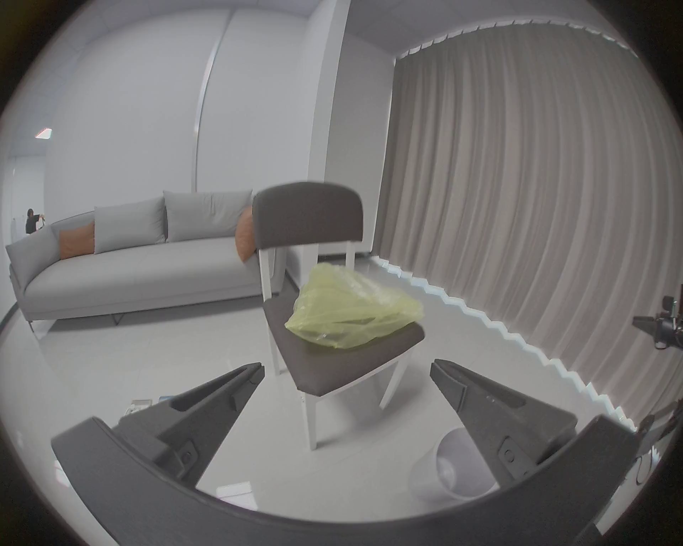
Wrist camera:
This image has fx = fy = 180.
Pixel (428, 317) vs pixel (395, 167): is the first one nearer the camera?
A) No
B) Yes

B

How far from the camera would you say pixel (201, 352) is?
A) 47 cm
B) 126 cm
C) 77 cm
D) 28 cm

C

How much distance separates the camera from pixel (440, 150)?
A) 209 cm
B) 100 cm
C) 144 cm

C

